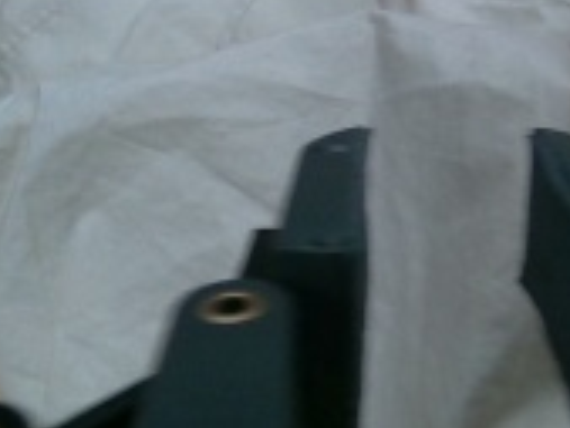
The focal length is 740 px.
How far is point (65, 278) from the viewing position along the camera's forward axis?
0.226 metres

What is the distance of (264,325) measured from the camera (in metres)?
0.070

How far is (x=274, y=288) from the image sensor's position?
7.5 cm

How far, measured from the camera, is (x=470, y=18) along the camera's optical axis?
0.827 feet

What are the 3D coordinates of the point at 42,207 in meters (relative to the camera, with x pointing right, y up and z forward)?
(-0.071, 0.003, 0.231)

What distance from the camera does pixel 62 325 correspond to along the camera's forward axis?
22.2 centimetres

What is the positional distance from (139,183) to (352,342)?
15.7cm

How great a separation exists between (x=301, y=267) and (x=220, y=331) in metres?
0.011

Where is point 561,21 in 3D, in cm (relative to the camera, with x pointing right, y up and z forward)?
(9.4, 6.5, 23.4)

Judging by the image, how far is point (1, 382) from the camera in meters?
0.222

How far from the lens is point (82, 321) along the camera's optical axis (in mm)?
220

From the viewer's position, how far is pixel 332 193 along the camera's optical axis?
0.087 metres

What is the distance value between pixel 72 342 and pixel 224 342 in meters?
0.162

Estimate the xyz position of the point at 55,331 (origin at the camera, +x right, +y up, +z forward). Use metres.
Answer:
(-0.063, -0.032, 0.222)

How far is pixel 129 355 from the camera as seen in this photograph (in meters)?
0.213
